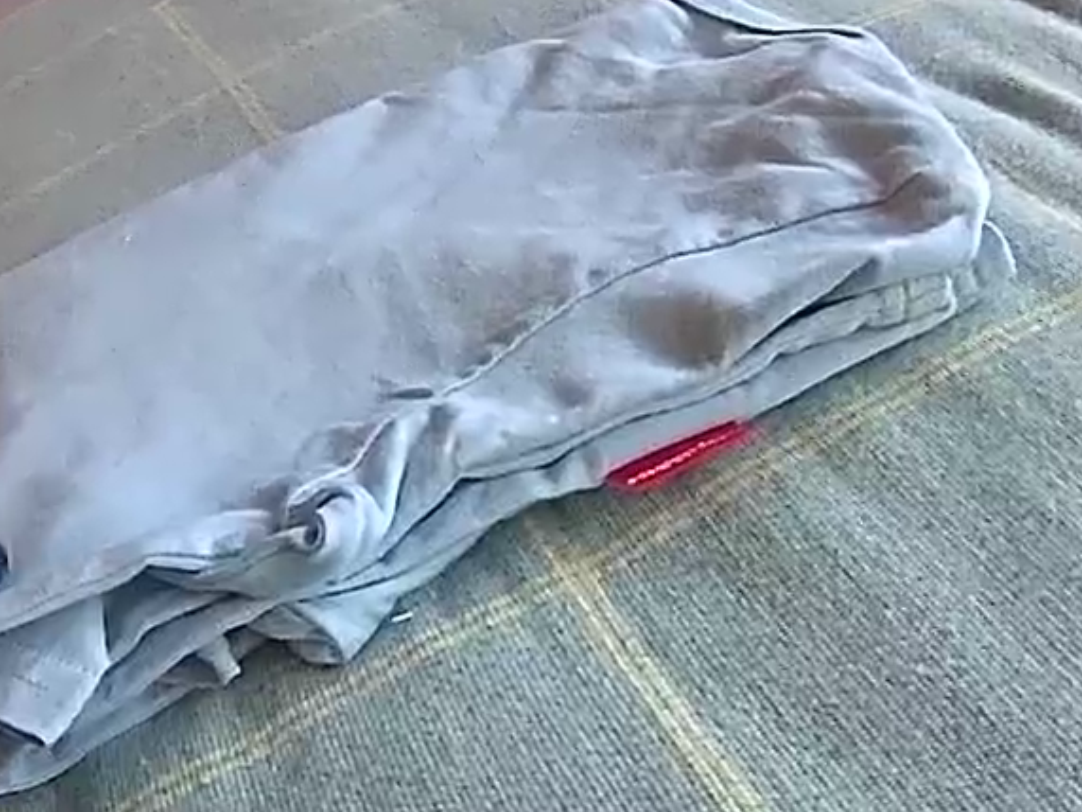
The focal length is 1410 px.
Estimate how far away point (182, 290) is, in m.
0.360
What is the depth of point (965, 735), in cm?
22.7
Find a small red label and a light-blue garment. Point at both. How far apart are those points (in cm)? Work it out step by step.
Small red label: at (687, 455), depth ≈ 28.5 cm
Light-blue garment: at (244, 413), depth ≈ 32.1 cm
Offset in the image plane ≈ 9.8 cm
Depth offset = 32.1 − 28.5 = 3.6 cm
Total distance = √(offset in the image plane² + depth offset²) = √(9.8² + 3.6²) = 10.4 cm
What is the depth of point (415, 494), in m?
0.279
